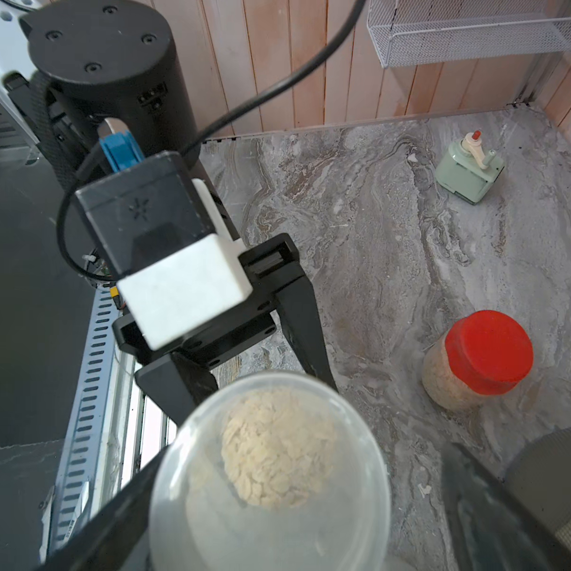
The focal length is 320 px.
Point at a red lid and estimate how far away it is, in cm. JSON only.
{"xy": [487, 343], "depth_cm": 29.0}
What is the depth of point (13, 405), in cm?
39.1
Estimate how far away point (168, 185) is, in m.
0.091
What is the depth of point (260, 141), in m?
0.615
